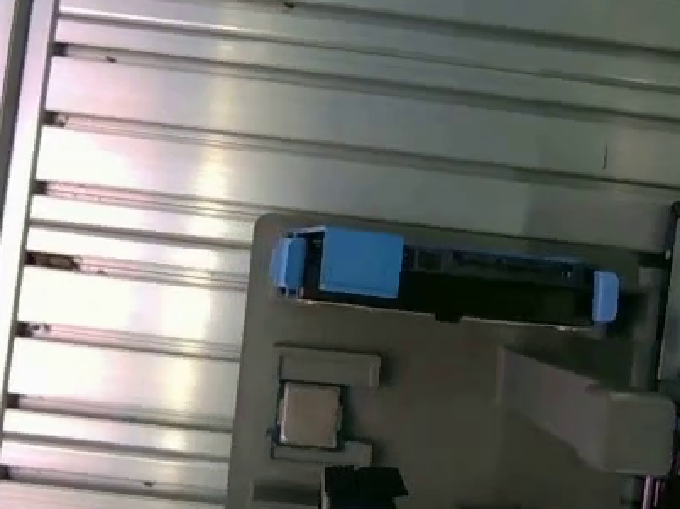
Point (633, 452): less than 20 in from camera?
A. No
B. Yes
B.
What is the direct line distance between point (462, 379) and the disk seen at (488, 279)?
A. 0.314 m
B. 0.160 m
B.
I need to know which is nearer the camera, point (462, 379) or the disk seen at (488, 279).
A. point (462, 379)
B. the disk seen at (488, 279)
B.
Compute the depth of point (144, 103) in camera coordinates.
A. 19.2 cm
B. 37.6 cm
B.
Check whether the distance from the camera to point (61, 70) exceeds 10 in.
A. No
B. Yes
B.
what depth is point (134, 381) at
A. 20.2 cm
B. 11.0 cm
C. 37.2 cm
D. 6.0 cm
C.
